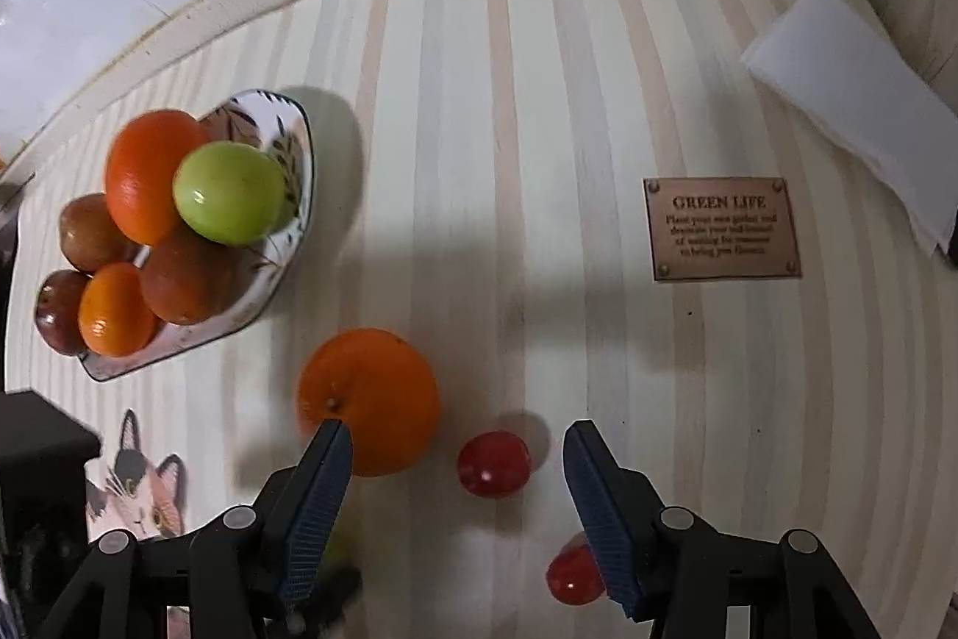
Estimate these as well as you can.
1. Sweeping your eyes across the image from left to right, which do you reach first, the brown fruit near [187, 276] or the small red fruit near [494, 465]?
the brown fruit
2. If the green fruit near [229, 190] slid into the small red fruit near [494, 465], which way would the small red fruit near [494, 465] get knocked from the camera's view, left or right?
right
3. If a list named the small red fruit near [494, 465] as the compact one and the green fruit near [229, 190] as the bulky one, would the list contain an error?
no
4. In the picture, is moving to the brown fruit near [187, 276] from the centre a move away from or towards the right edge?
away from
5. If you cropped rows off the bottom of the photo one at a time, which of the orange near [367, 379] or the green fruit near [229, 190] would disappear first?
the orange
